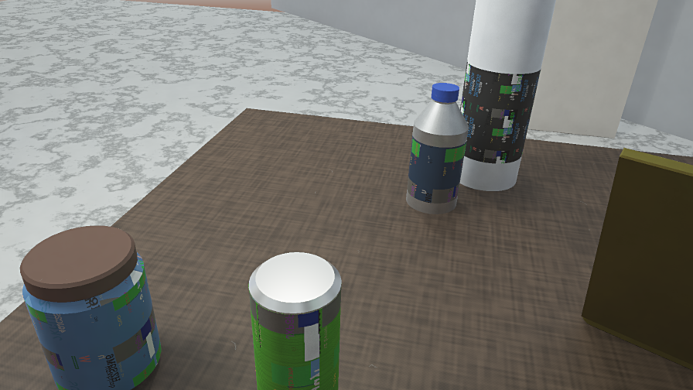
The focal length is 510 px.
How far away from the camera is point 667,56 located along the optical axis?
2.40 meters

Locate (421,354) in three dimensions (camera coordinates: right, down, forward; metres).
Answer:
(0.062, 0.131, 0.418)

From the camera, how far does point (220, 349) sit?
1.367 ft

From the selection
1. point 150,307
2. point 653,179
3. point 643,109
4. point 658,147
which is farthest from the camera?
point 643,109

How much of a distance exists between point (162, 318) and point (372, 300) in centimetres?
18.8

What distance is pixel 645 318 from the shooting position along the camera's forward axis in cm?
39.8

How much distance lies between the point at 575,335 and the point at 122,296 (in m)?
0.37

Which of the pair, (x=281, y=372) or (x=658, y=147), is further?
(x=658, y=147)

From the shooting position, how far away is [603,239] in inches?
14.09

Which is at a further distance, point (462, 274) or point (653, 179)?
point (462, 274)

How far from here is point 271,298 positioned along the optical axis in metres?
0.27

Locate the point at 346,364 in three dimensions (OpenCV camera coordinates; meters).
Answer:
(0.000, 0.136, 0.406)

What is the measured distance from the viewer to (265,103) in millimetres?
2703

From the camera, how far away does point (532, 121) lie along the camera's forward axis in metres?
2.46

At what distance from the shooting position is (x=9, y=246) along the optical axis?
154.4 cm

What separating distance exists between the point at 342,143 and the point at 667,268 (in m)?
0.51

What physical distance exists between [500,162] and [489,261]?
0.534ft
